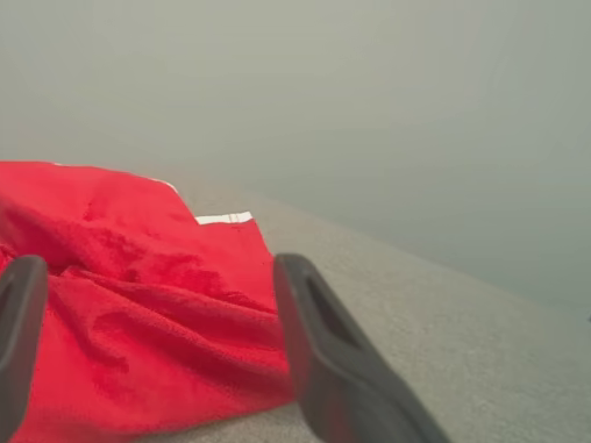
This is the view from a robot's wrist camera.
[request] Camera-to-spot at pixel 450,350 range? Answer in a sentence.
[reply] From where the picture was taken, the spot at pixel 450,350 is about 0.375 meters away.
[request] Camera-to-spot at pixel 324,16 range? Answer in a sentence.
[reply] From where the picture was taken, the spot at pixel 324,16 is about 0.674 meters away.
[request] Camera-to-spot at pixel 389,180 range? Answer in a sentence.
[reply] From where the picture was taken, the spot at pixel 389,180 is about 0.736 meters away.
